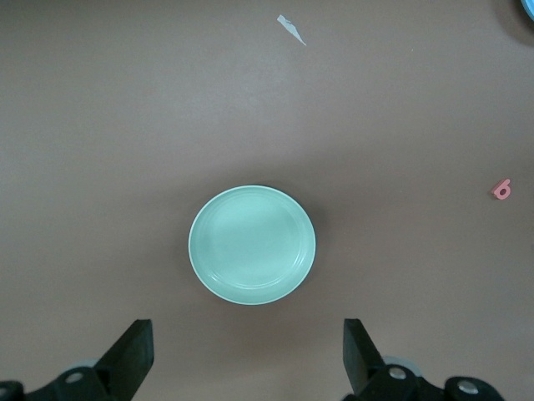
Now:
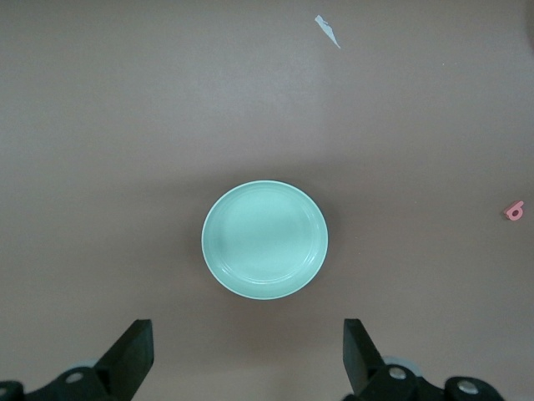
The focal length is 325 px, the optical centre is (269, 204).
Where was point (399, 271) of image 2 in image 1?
[392, 262]
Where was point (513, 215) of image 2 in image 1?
[501, 194]
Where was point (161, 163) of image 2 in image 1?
[140, 179]
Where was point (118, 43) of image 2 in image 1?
[84, 65]
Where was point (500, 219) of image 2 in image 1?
[488, 199]
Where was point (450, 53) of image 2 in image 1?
[418, 38]
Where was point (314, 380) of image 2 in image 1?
[319, 380]
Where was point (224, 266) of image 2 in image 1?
[214, 274]
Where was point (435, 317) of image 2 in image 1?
[434, 305]
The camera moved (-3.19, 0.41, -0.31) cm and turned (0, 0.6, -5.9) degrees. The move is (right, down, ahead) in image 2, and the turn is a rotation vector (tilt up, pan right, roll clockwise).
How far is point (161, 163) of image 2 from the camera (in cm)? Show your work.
Same point in image 1: (140, 179)
Lens distortion: small
Without the rotation = (140, 179) rotated by (0, -0.6, 5.9) degrees = (139, 166)
Disparity in x = 139 - 161 = -22 px
Pixels from centre = 139 - 269 = -130 px
Depth = (focal length · move right - pixels from centre · move ahead) / disparity = (325 · (-3.19) - (-130) · (-0.31)) / (-22) = (-1036.75 - 40.3) / (-22) = -1077.05 / (-22) = 49.0 cm
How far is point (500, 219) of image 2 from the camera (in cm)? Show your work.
Same point in image 1: (488, 199)
Lens distortion: small
Without the rotation = (488, 199) rotated by (0, -0.6, 5.9) degrees = (482, 221)
Disparity in x = 482 - 500 = -18 px
Pixels from centre = 482 - 269 = 213 px
Depth = (focal length · move right - pixels from centre · move ahead) / disparity = (325 · (-3.19) - 213 · (-0.31)) / (-18) = (-1036.75 - (-66.03)) / (-18) = -970.72 / (-18) = 53.9 cm
